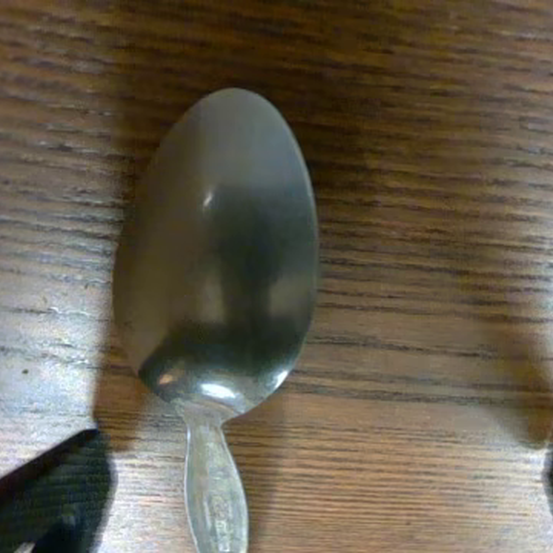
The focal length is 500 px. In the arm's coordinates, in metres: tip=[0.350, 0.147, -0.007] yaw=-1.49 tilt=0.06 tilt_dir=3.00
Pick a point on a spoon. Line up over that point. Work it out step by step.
Spoon: pixel (217, 254)
Spot straight below the gripper: (328, 442)
Error right in the image ≈ -0.014 m
Error up in the image ≈ 0.048 m
Image right, in the arm's axes = (cos(yaw), sin(yaw)) = (cos(-1.49), sin(-1.49)) = (0.081, -0.997)
Image up, in the arm's axes = (-sin(yaw), cos(yaw)) = (0.997, 0.081)
Move = error right × image right + error up × image up = -0.014 × (0.081, -0.997) + 0.048 × (0.997, 0.081) = (0.047, 0.018) m
Goal = tip + move = (0.350, 0.147) + (0.047, 0.018) = (0.397, 0.165) m
Length of the move = √(0.047² + 0.018²) = 0.050 m
Lined up before the move (within 0.02 m)? 0.050 ≥ 0.02, so no
